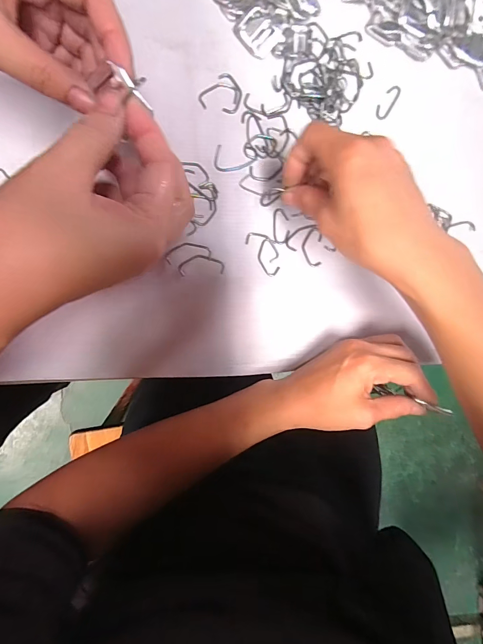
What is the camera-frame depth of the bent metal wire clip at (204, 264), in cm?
30.0
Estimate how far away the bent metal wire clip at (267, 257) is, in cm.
30.9
